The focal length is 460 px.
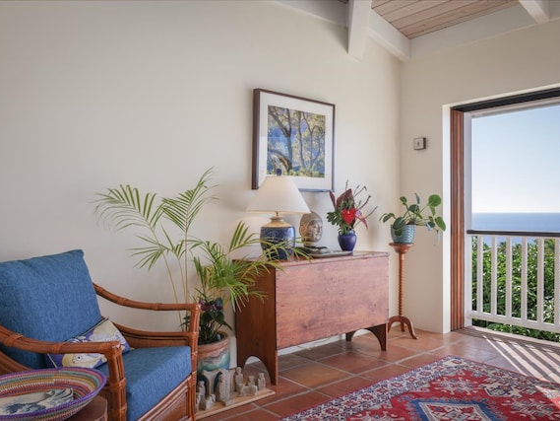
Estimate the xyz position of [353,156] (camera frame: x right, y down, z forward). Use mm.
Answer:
(656, -482, 4110)

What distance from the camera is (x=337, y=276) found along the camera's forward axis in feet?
10.7

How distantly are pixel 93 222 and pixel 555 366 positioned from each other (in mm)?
3224

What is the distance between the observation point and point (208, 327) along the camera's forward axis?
2.72m

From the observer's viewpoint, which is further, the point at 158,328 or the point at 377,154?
the point at 377,154

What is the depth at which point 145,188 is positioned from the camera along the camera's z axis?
9.29 ft

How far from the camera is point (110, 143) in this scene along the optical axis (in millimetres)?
2695

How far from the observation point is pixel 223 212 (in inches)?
127

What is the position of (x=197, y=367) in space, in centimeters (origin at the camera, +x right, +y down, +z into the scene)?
(-47, 88, 260)

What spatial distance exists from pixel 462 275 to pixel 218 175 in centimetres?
256

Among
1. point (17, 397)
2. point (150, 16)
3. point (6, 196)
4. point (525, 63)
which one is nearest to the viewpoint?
point (17, 397)

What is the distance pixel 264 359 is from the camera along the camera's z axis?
9.72 feet

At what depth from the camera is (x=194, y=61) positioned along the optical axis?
10.0 ft

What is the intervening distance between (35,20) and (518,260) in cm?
436

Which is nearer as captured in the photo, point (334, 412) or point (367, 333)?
point (334, 412)

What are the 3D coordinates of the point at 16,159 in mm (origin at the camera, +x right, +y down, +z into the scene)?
(-1358, -264, 2357)

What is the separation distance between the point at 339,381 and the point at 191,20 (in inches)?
100

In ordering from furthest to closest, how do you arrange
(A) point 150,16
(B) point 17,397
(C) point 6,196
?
(A) point 150,16, (C) point 6,196, (B) point 17,397

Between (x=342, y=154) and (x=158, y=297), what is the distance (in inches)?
78.6

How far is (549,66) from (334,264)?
2.29 meters

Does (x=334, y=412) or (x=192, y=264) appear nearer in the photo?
(x=334, y=412)

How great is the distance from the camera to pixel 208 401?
8.31 feet

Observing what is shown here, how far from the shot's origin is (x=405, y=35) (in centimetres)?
442
